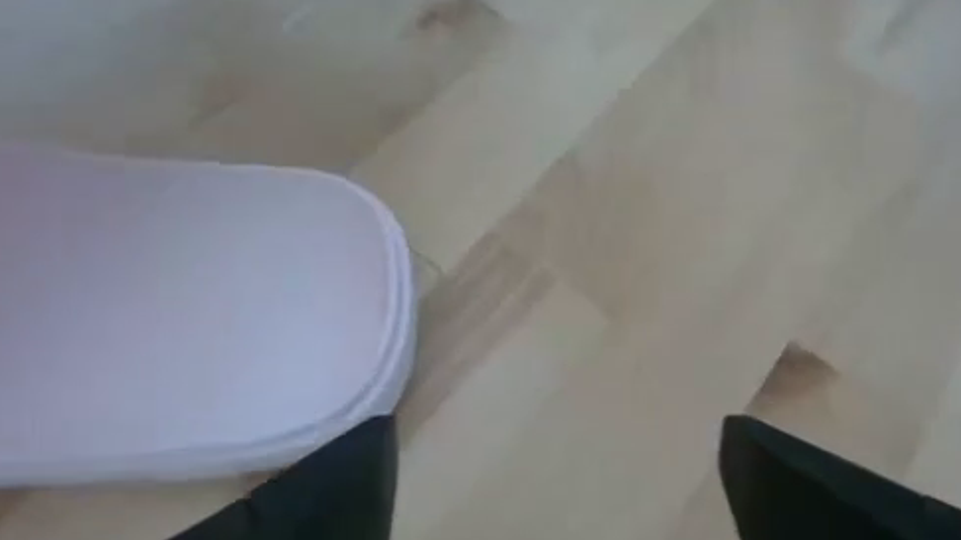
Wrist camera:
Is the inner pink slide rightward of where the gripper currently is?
no

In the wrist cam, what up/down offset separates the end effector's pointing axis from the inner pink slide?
0.008 meters up

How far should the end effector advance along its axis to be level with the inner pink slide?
0.051 meters

